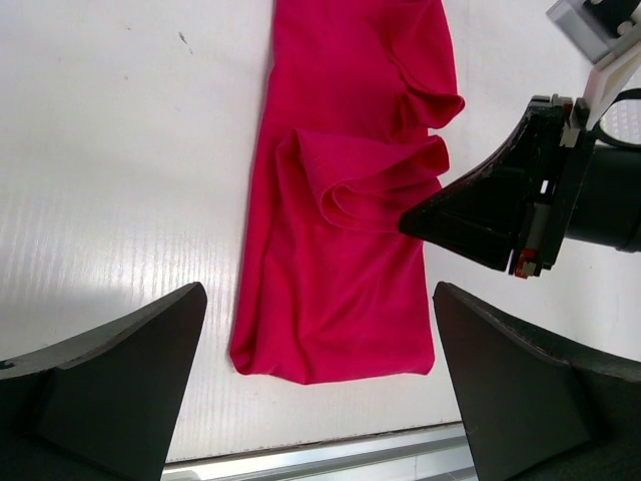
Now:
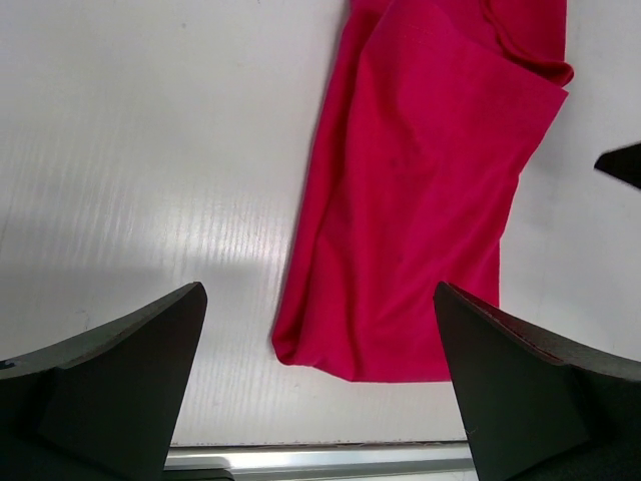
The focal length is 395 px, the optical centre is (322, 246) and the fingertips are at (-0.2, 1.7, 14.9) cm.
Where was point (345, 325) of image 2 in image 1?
[294, 333]
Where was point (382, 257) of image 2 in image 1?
[320, 270]
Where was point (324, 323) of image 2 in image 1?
[275, 333]
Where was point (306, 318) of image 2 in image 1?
[260, 330]
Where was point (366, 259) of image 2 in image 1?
[307, 272]
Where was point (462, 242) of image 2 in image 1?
[388, 252]
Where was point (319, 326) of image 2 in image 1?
[272, 336]
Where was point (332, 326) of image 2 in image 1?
[283, 335]
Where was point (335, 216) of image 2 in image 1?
[278, 236]
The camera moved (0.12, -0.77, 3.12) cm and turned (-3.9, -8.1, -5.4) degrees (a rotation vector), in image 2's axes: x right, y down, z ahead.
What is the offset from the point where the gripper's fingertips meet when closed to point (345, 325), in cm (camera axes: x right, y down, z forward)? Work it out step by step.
Same point in image 1: (294, 333)
Lens distortion: small
Corrected for the turn = (294, 333) rotated by (3.9, 8.1, 5.4) degrees = (343, 305)
Shift in y = 305 − 325 = -20 px
Pixels from centre = 305 − 246 = 59 px
Depth = (focal length × move down − pixels from centre × move ahead) ÷ shift = (395 × (-0.77) − 59 × 3.12) ÷ (-20) = (-304.15 − 184.08) ÷ (-20) = -488.23 ÷ (-20) = 24.4 cm
Right of the camera = (x − centre x) × depth ÷ focal length = (345 − 322) × 24.4 ÷ 395 = 1.4 cm
Down from the camera = (y − centre y) × depth ÷ focal length = (325 − 246) × 24.4 ÷ 395 = 4.9 cm
From the fingertips = (right, down, depth) − fingertips = (1.4, 4.9, 24.4) − (-0.2, 1.7, 14.9) = (1.6, 3.2, 9.5) cm
Would closing now pinch that exact spot? no
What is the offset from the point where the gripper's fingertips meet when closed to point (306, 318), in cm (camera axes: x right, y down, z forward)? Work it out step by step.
Same point in image 1: (260, 330)
Lens distortion: small
Corrected for the turn = (260, 330) rotated by (3.9, 8.1, 5.4) degrees = (311, 298)
Shift in y = 298 − 318 = -20 px
Pixels from centre = 298 − 246 = 52 px
Depth = (focal length × move down − pixels from centre × move ahead) ÷ shift = (395 × (-0.77) − 52 × 3.12) ÷ (-20) = (-304.15 − 162.24) ÷ (-20) = -466.39 ÷ (-20) = 23.3 cm
Right of the camera = (x − centre x) × depth ÷ focal length = (306 − 322) × 23.3 ÷ 395 = -0.9 cm
Down from the camera = (y − centre y) × depth ÷ focal length = (318 − 246) × 23.3 ÷ 395 = 4.2 cm
From the fingertips = (right, down, depth) − fingertips = (-0.9, 4.2, 23.3) − (-0.2, 1.7, 14.9) = (-0.7, 2.5, 8.4) cm
Would closing now pinch that exact spot? no
